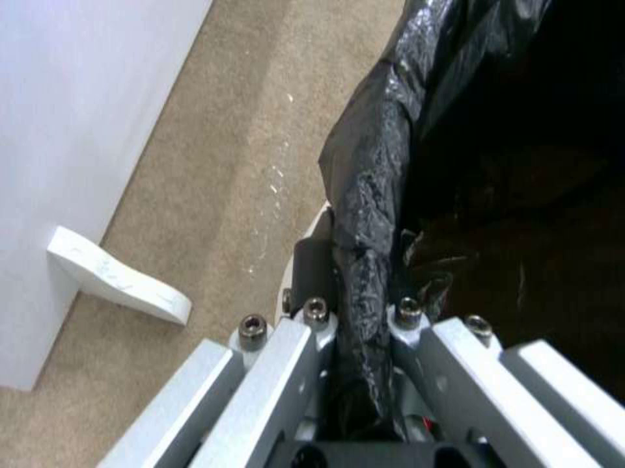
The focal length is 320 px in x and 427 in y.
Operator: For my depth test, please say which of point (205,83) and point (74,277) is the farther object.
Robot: Point (205,83)
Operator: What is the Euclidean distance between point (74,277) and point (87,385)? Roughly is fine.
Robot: Around 100 mm
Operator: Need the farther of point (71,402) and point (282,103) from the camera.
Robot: Point (282,103)
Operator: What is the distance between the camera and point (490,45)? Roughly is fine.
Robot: Around 140 mm
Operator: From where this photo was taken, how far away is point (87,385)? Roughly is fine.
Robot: Around 384 mm
